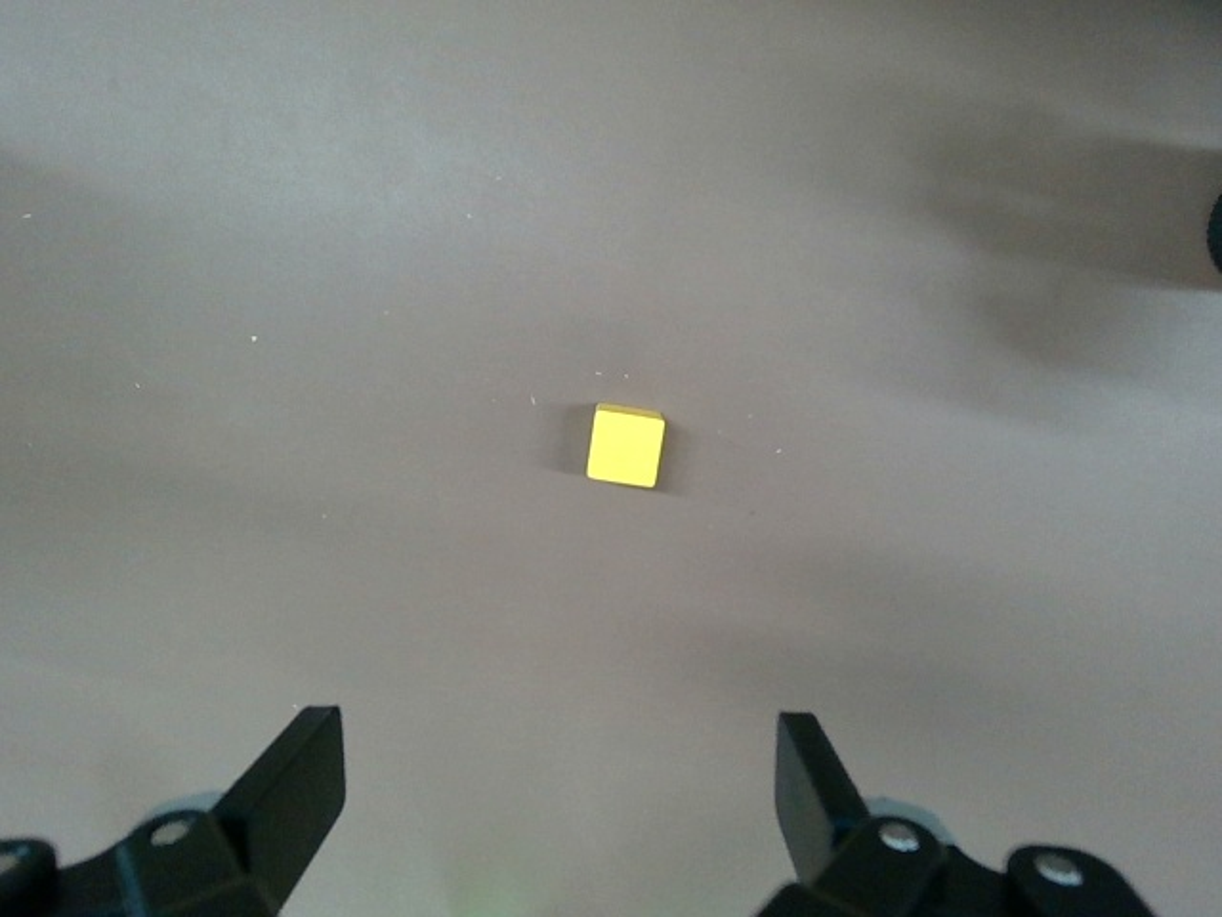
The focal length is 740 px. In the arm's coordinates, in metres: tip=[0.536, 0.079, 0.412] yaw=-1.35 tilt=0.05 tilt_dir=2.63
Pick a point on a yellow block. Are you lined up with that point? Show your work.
Yellow block: at (625, 440)
Going straight down, the gripper lands at: (613, 466)
Gap right in the image ≈ 0.008 m
Gap up in the image ≈ 0.019 m
Image right, in the arm's axes = (cos(yaw), sin(yaw)) = (cos(-1.35), sin(-1.35)) = (0.219, -0.976)
Image up, in the arm's axes = (-sin(yaw), cos(yaw)) = (0.976, 0.219)
Move = gap right × image right + gap up × image up = 0.008 × (0.219, -0.976) + 0.019 × (0.976, 0.219) = (0.020, -0.004) m
Target = tip + move = (0.536, 0.079) + (0.020, -0.004) = (0.556, 0.075) m
Length of the move = √(0.020² + (-0.004)²) = 0.02040 m
Lined up (within 0.02 m)? 0.02040 ≥ 0.02, so no
